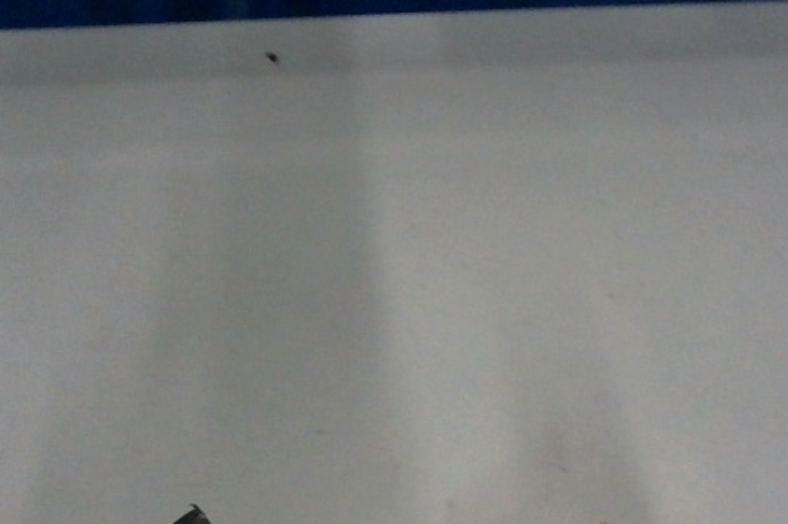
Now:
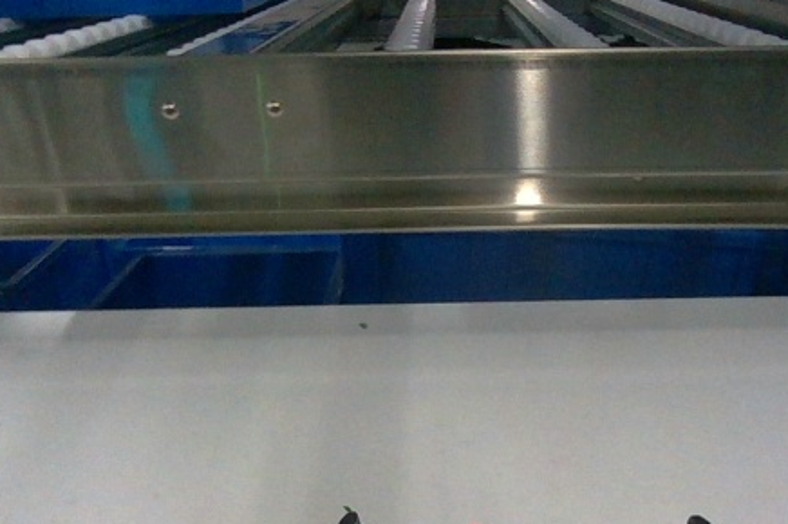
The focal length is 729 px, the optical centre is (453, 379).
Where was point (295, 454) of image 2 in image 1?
[173, 299]
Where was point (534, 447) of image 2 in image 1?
[573, 268]
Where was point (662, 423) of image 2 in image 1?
[772, 218]
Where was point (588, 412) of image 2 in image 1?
[654, 203]
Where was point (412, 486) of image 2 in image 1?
[379, 350]
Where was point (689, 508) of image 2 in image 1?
out of view
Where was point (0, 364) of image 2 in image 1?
out of view
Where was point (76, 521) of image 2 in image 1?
out of view
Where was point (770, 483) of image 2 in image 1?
out of view
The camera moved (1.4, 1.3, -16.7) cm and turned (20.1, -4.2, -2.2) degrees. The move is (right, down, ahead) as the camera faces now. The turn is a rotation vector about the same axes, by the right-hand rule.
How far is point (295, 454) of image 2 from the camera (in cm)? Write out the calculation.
In image 1: (173, 299)
Lens distortion: small
With the camera's turn undone = (173, 299) rotated by (-20.1, 4.2, 2.2) degrees = (226, 548)
Disparity in y = 548 − 454 = 94 px
Pixels from centre = 548 − 379 = 169 px
Depth = (focal length × move down − pixels from centre × move ahead) ÷ disparity = (729 × 1.3 − 169 × (-16.7)) ÷ 94 = (947.7 − (-2822.3)) ÷ 94 = 3770 ÷ 94 = 40.1 cm
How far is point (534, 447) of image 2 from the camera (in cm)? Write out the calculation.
In image 1: (573, 268)
Lens distortion: small
With the camera's turn undone = (573, 268) rotated by (-20.1, 4.2, 2.2) degrees = (630, 533)
Disparity in x = 630 − 534 = 96 px
Pixels from centre = 630 − 453 = 177 px
Depth = (focal length × move right − pixels from centre × move ahead) ÷ disparity = (729 × 1.4 − 177 × (-16.7)) ÷ 96 = (1020.6 − (-2955.9)) ÷ 96 = 3976.5 ÷ 96 = 41.4 cm
